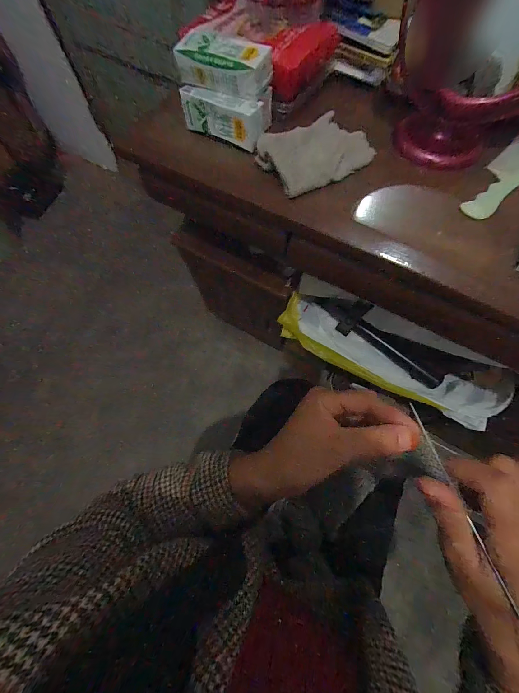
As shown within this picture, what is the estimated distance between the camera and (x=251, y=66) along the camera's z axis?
0.328 m

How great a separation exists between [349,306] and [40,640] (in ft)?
1.973

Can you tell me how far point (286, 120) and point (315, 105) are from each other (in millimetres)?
64

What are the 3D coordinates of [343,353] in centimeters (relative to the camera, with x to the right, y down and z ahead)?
(19.3, 1.7, 62.1)

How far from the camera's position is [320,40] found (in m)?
0.386

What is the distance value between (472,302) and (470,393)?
0.987 feet

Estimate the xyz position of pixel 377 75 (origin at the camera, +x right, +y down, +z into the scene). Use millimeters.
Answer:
(191, -440, 439)

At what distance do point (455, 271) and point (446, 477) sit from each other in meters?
0.267

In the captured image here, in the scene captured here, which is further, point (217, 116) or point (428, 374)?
point (428, 374)

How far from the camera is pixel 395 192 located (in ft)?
1.226

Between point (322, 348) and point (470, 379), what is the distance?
29.9 cm

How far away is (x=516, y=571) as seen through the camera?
6.20 inches

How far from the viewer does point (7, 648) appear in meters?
0.115

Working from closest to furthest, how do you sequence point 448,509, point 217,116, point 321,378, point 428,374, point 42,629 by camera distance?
point 42,629, point 448,509, point 217,116, point 428,374, point 321,378

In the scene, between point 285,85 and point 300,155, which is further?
point 285,85

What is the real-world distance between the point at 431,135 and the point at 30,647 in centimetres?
62.6

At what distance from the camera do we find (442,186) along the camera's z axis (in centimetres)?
37.0

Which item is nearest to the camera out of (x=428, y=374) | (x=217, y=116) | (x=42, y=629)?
(x=42, y=629)

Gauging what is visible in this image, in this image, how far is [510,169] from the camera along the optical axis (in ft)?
1.212

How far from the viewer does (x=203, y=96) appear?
0.375 metres

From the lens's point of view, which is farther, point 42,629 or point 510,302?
point 510,302

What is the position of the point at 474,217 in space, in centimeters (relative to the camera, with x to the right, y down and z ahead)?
(27.7, -16.7, 34.9)

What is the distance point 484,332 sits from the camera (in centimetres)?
35.6
